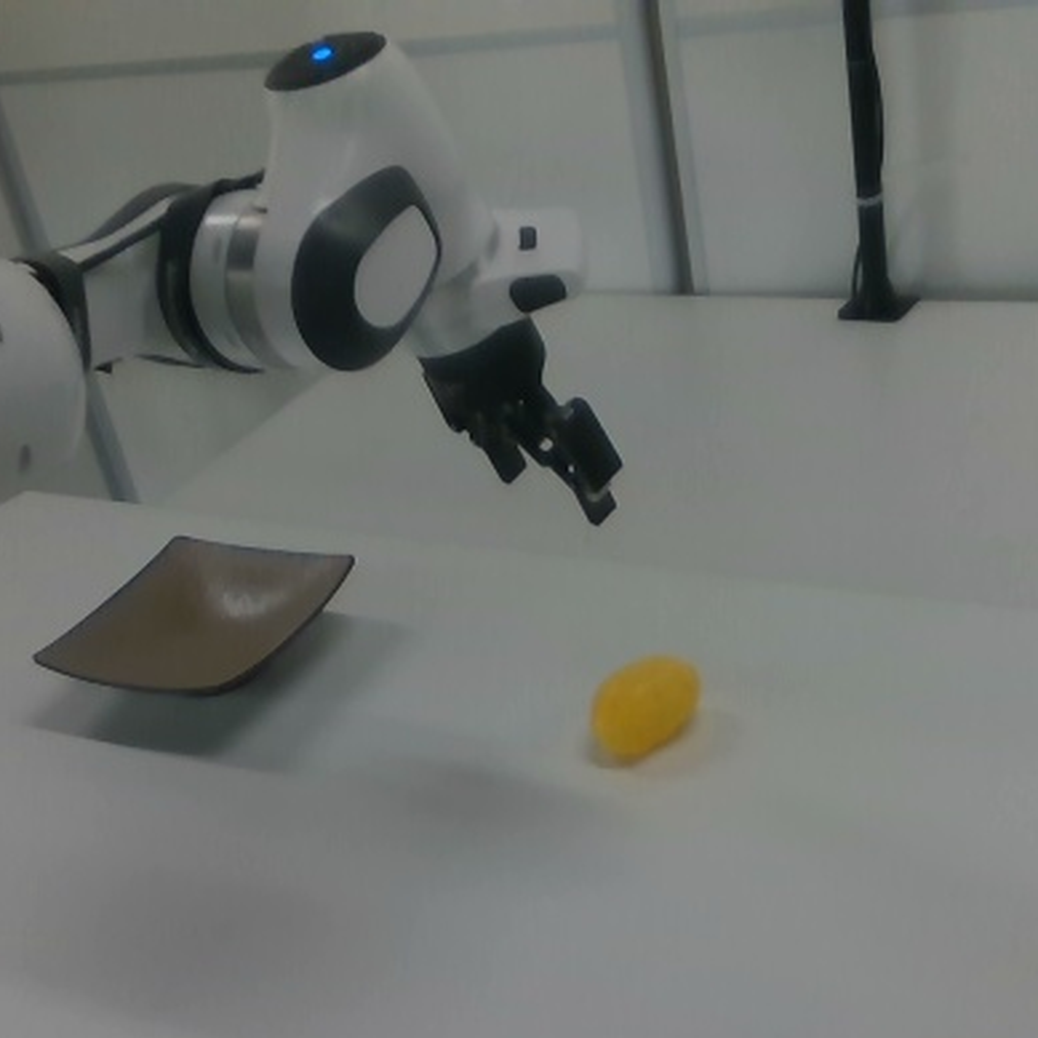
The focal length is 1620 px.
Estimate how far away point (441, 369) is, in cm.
98.5
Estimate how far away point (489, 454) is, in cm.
111.5
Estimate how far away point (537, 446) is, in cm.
103.4
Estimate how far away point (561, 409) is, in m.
1.002
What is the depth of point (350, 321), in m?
0.844
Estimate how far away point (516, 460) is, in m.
1.134
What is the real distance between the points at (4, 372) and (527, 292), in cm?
36.3
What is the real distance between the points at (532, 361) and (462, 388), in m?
0.047
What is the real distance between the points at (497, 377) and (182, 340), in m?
0.196
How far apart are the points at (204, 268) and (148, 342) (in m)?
0.062
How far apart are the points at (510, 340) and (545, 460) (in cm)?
8.8
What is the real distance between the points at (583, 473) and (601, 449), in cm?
2.0
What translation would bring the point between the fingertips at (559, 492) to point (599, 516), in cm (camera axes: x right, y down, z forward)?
2.6, 2.0, -4.0
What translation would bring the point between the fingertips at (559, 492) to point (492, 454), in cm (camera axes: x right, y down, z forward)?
-4.6, -2.6, 0.6
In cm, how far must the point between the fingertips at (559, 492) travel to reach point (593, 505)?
5.4
